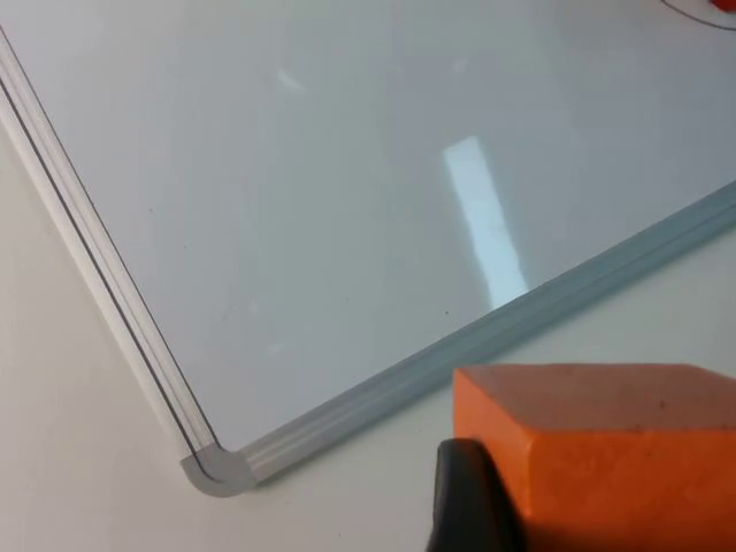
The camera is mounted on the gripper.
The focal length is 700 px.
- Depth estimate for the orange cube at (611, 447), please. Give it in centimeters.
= 9.2
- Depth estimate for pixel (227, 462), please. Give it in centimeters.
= 30.7
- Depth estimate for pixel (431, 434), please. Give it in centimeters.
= 32.5
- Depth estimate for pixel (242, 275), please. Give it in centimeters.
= 31.6
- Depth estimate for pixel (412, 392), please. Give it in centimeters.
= 32.4
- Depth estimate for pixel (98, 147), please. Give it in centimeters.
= 31.0
